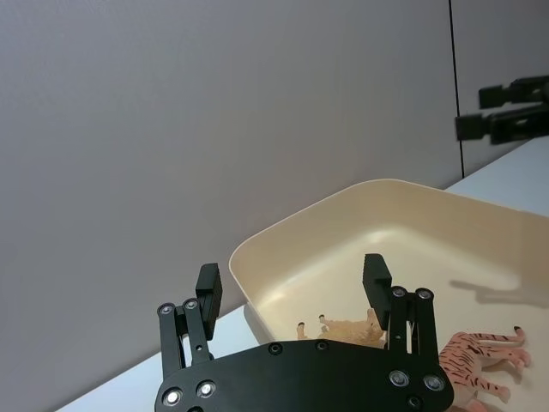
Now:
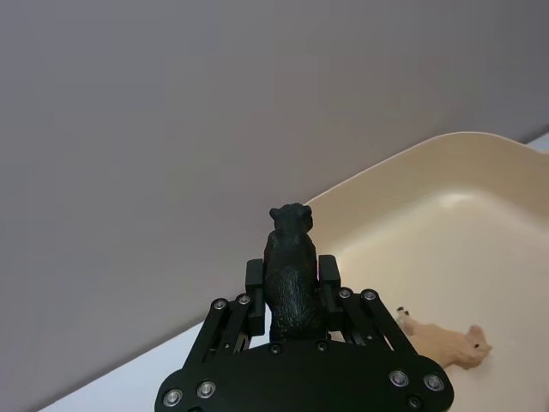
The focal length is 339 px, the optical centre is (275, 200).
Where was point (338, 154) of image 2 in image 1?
[273, 196]
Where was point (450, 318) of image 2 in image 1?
[368, 320]
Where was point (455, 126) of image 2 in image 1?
[371, 176]
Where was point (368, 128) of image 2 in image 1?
[295, 175]
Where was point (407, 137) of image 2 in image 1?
[331, 184]
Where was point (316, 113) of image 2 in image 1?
[250, 163]
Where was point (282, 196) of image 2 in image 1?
[229, 229]
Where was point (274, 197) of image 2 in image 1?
[222, 230]
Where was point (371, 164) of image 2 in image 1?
[303, 205]
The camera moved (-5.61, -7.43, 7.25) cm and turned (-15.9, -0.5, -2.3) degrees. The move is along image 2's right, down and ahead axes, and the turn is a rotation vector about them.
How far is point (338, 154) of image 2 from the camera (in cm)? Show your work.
In image 1: (273, 196)
Lens distortion: small
With the camera's turn undone = (273, 196) rotated by (15.9, 0.5, 2.3) degrees = (278, 99)
Disparity in x = 278 − 338 = -60 px
Pixels from centre = 278 − 275 = 3 px
Depth = (focal length × move right − pixels from centre × move ahead) / disparity = (339 × (-5.61) − 3 × 7.25) / (-60) = (-1901.79 − 21.75) / (-60) = -1923.54 / (-60) = 32.1 cm
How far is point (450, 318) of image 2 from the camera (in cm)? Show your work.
In image 1: (368, 320)
Lens distortion: small
With the camera's turn undone = (368, 320) rotated by (15.9, 0.5, 2.3) degrees = (363, 225)
Disparity in y = 225 − 318 = -93 px
Pixels from centre = 225 − 200 = 25 px
Depth = (focal length × move down − pixels from centre × move ahead) / disparity = (339 × (-7.43) − 25 × 7.25) / (-93) = (-2518.77 − 181.25) / (-93) = -2700.02 / (-93) = 29.0 cm
